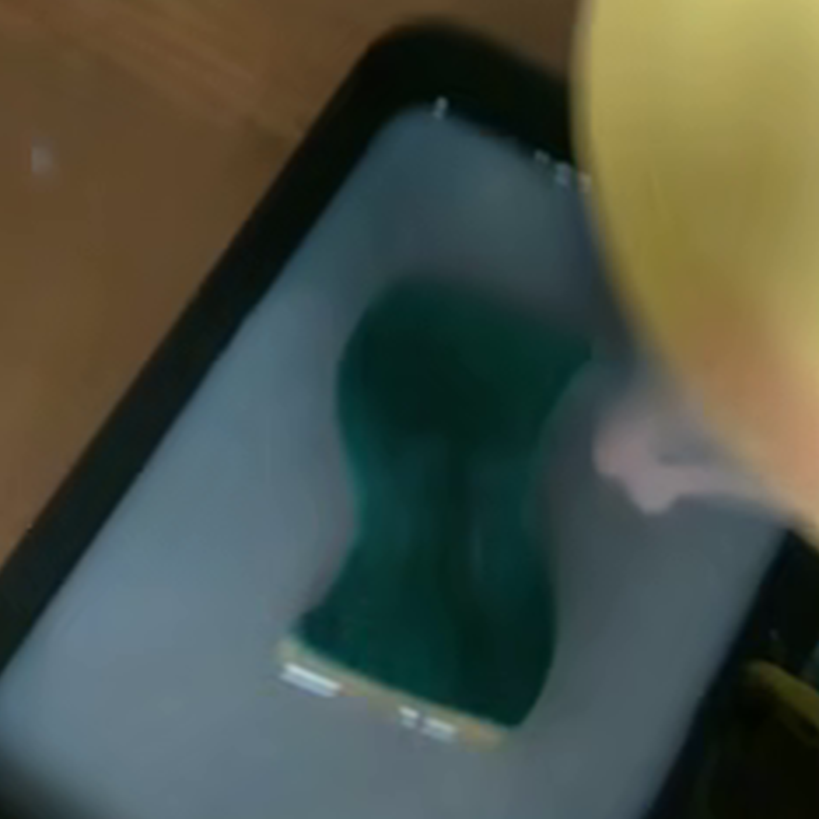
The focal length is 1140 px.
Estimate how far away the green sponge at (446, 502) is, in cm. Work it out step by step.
Real span ≈ 11.7 cm
Opposite edges: (404, 721), (487, 298)
Span in the image = √((487 - 404)² + (721 - 298)²) = 431 px
Depth = focal length × real span / span in the image = 1140 × 11.7 / 431 = 30.9 cm
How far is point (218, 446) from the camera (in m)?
0.343
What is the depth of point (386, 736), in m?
0.315
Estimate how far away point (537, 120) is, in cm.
35.7
